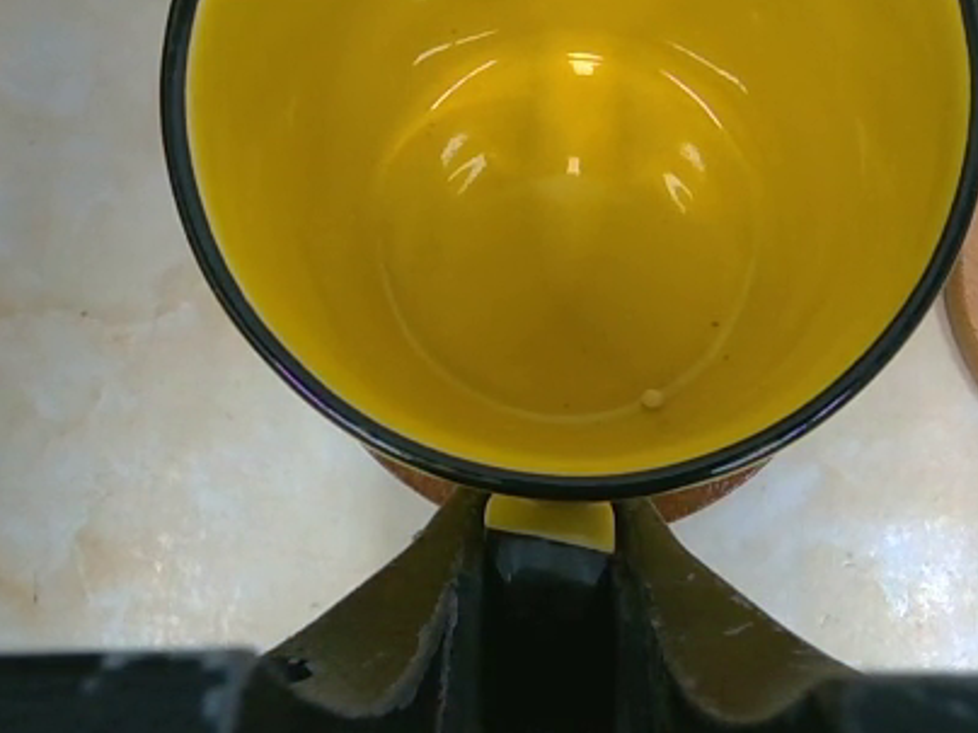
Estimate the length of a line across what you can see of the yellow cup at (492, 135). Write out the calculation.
Real size ≈ 8.6 cm
Edges: (187, 135), (964, 135)
Apparent size = 964 − 187 = 777 px
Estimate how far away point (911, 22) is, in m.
0.110
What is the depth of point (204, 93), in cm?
10.6
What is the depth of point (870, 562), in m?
0.190
